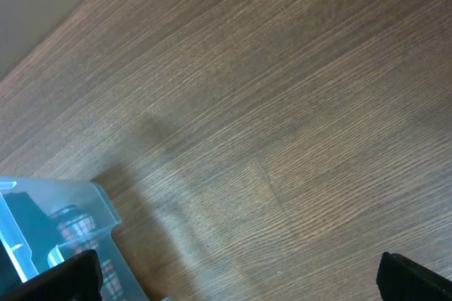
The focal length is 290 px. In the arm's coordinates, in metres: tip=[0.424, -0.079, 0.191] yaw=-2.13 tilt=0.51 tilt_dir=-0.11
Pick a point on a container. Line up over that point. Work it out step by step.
Container: pixel (54, 217)
Spot straight below the gripper: (294, 199)
Error right in the image ~ -0.229 m
Error up in the image ~ -0.019 m
Image right, in the arm's axes = (cos(yaw), sin(yaw)) = (cos(-2.13), sin(-2.13)) = (-0.531, -0.848)
Image up, in the arm's axes = (-sin(yaw), cos(yaw)) = (0.848, -0.531)
Move = error right * image right + error up * image up = -0.229 * (-0.531, -0.848) + (-0.019) * (0.848, -0.531) = (0.105, 0.204) m
New position = tip + move = (0.424, -0.079) + (0.105, 0.204) = (0.529, 0.125) m
Distance to move = sqrt(0.105**2 + 0.204**2) = 0.229 m
Lined up before the move (within 0.02 m)? 0.229 >= 0.02, so no
